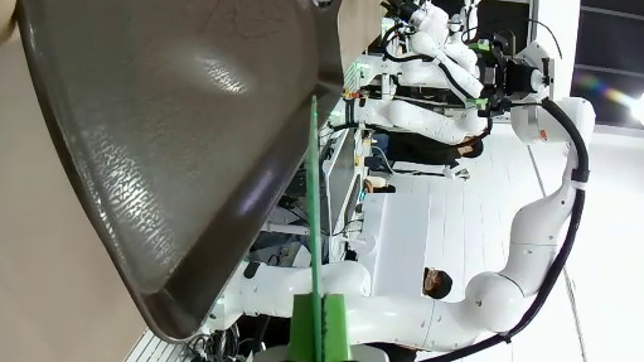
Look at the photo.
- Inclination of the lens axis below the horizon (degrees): 14
